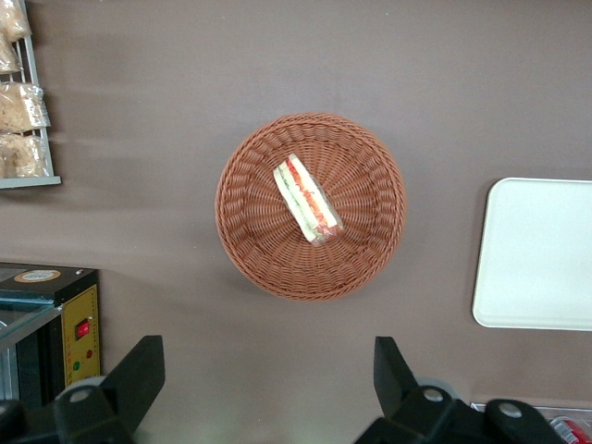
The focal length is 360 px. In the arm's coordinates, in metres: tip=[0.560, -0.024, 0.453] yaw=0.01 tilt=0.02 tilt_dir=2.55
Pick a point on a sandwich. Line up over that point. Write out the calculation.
Sandwich: pixel (308, 200)
Spot straight below the gripper: (294, 217)
Gap right in the image ≈ 0.022 m
Gap up in the image ≈ 0.036 m
Image right, in the arm's axes = (cos(yaw), sin(yaw)) = (cos(0.01), sin(0.01)) = (1.000, 0.010)
Image up, in the arm's axes = (-sin(yaw), cos(yaw)) = (-0.010, 1.000)
Move = gap right × image right + gap up × image up = 0.022 × (1.000, 0.010) + 0.036 × (-0.010, 1.000) = (0.022, 0.036) m
Goal = tip + move = (0.560, -0.024) + (0.022, 0.036) = (0.582, 0.012) m
Length of the move = √(0.022² + 0.036²) = 0.042 m
Lined up already (within 0.02 m)? 0.042 ≥ 0.02, so no
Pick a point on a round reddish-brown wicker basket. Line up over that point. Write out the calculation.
Round reddish-brown wicker basket: pixel (240, 240)
Spot straight below the gripper: (294, 217)
Gap right in the image ≈ -0.087 m
Gap up in the image ≈ -0.035 m
Image right, in the arm's axes = (cos(yaw), sin(yaw)) = (cos(0.01), sin(0.01)) = (1.000, 0.010)
Image up, in the arm's axes = (-sin(yaw), cos(yaw)) = (-0.010, 1.000)
Move = gap right × image right + gap up × image up = -0.087 × (1.000, 0.010) + (-0.035) × (-0.010, 1.000) = (-0.087, -0.036) m
Goal = tip + move = (0.560, -0.024) + (-0.087, -0.036) = (0.473, -0.060) m
Length of the move = √((-0.087)² + (-0.036)²) = 0.094 m
Lined up already (within 0.02 m)? 0.094 ≥ 0.02, so no
